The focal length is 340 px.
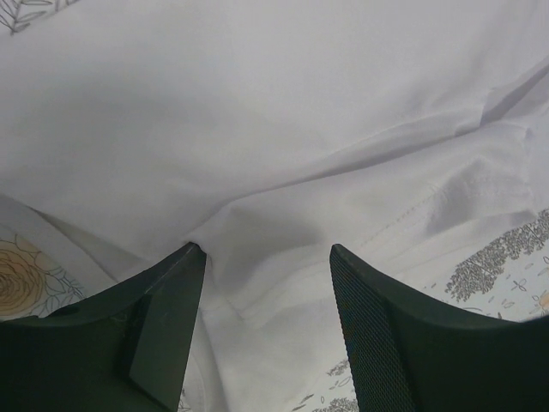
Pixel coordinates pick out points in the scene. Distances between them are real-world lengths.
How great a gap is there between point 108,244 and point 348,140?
0.126 metres

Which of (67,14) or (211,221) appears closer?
(67,14)

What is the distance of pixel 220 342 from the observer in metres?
0.188

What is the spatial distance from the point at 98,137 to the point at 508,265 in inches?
11.06

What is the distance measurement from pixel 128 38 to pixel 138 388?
12.2 cm

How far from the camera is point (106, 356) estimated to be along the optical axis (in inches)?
2.46

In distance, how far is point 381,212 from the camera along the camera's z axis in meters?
0.172

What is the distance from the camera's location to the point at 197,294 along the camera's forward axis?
0.461 feet

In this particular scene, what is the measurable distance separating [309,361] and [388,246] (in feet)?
0.285

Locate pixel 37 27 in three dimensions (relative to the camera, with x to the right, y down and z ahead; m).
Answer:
(-0.083, -0.066, 0.120)

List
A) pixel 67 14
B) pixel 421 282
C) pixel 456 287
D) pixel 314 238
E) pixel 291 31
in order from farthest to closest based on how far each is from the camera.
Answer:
pixel 456 287 > pixel 421 282 > pixel 314 238 > pixel 291 31 > pixel 67 14

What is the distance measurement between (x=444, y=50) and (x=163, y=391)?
19.2cm

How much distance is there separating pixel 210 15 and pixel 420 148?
120mm

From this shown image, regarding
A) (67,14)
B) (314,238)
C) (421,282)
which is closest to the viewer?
(67,14)

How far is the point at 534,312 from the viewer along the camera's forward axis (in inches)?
11.03

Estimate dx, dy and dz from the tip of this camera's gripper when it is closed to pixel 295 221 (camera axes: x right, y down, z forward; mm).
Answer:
(15, -12, 16)

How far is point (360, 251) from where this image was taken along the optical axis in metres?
0.178

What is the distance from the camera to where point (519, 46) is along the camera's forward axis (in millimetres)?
180

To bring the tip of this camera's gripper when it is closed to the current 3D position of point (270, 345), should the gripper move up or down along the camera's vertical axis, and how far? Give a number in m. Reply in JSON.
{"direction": "down", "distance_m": 0.062}

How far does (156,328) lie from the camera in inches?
3.54

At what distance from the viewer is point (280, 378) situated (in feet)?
0.662

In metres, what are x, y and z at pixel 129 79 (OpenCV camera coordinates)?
(-0.055, -0.052, 0.134)

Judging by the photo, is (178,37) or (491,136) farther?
(491,136)

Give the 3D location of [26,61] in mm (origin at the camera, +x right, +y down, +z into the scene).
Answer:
(-89, -54, 123)

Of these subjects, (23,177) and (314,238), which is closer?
(23,177)

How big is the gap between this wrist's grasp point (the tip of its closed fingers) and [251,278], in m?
0.029

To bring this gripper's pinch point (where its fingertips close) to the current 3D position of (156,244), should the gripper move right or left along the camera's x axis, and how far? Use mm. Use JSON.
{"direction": "left", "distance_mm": 51}
